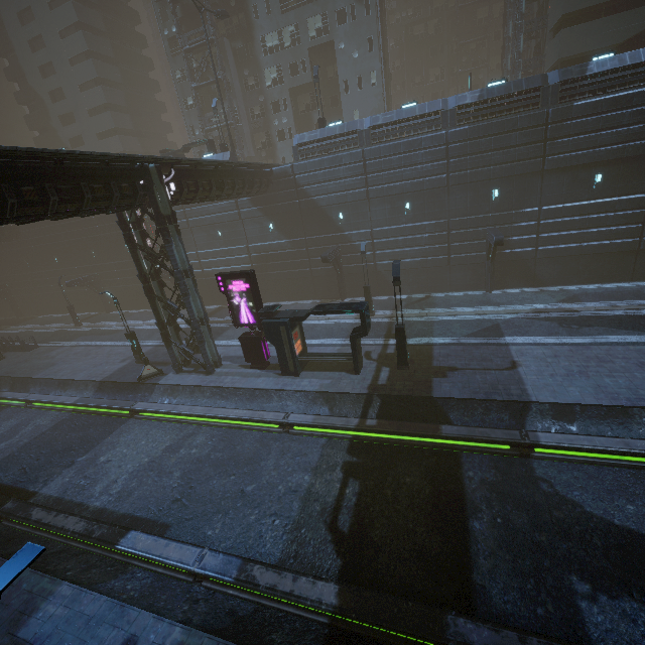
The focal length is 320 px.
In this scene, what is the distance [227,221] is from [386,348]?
20192 millimetres

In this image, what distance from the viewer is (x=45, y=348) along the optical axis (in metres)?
30.8

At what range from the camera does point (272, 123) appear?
39.2 m

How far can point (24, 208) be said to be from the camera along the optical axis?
1116 cm

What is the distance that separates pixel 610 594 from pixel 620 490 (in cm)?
367

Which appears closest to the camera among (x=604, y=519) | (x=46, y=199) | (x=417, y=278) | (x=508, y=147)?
(x=604, y=519)

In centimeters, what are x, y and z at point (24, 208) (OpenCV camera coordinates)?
(-1030, -396, 1116)

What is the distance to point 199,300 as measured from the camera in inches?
759

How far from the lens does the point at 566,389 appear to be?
1369 centimetres

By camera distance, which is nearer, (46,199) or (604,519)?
(604,519)

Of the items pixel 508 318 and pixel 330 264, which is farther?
pixel 330 264

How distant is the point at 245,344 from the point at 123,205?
30.4 ft

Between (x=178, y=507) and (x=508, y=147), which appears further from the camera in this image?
(x=508, y=147)

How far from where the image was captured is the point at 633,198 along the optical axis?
20953 mm

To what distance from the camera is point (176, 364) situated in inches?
821

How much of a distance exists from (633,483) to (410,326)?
43.4ft

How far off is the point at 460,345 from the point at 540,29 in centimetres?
3616

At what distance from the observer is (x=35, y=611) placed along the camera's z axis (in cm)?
888

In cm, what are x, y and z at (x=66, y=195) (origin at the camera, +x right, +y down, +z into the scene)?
(-969, -481, 1218)

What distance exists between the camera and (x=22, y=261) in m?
42.0

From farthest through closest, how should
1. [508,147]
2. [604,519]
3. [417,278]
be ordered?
[417,278] > [508,147] > [604,519]

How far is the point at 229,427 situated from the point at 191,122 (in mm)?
42434

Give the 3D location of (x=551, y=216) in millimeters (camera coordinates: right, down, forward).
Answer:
(16118, -7475, 22672)
